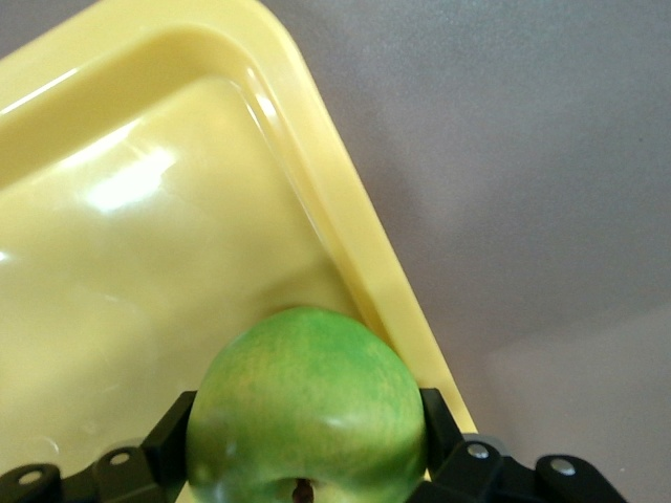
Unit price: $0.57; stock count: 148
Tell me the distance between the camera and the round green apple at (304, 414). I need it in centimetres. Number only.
10.8

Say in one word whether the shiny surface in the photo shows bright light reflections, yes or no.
Yes

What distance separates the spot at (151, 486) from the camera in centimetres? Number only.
9.0

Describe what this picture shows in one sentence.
A green apple sits between the black fingers of a gripper, over the corner of a shiny yellow tray on a grey surface.

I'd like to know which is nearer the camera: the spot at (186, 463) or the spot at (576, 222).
spot at (186, 463)

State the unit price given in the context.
$0.57

